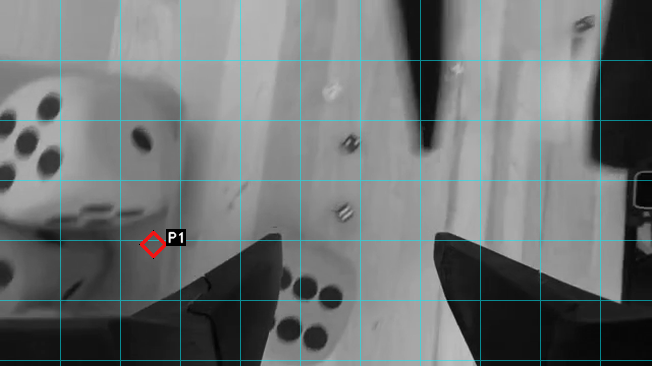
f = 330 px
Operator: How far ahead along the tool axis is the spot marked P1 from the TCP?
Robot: 0.144 m
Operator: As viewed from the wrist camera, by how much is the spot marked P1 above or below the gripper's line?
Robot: Down 0.084 m
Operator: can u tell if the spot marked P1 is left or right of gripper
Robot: Left
